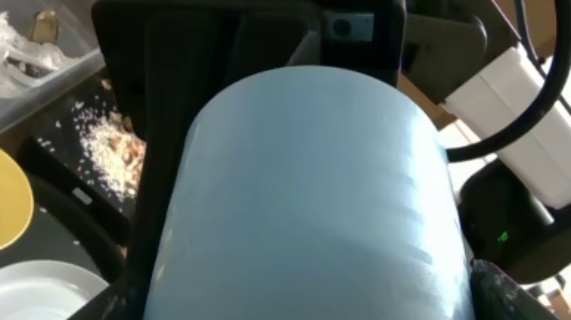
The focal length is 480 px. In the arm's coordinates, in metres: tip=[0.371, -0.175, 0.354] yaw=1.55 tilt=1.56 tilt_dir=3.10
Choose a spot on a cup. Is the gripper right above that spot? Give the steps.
Cup: pixel (310, 242)
Spot straight below the gripper: (306, 291)
Gap right in the picture ≈ -0.016 m
Gap up in the picture ≈ -0.010 m (measured parallel to the ground, though from here the point appears above the landing spot)
Picture right, in the arm's axes = (cos(yaw), sin(yaw)) = (cos(1.55), sin(1.55)) = (0.021, 1.000)
Picture up, in the arm's axes = (-sin(yaw), cos(yaw)) = (-1.000, 0.021)
Move = gap right × picture right + gap up × picture up = -0.016 × (0.021, 1.000) + (-0.010) × (-1.000, 0.021) = (0.010, -0.016) m
Target = tip + move = (0.371, -0.175) + (0.010, -0.016) = (0.381, -0.191) m
Length of the move = √(0.010² + (-0.016)²) = 0.019 m
Lined up (within 0.02 m)? 0.019 < 0.02, so yes
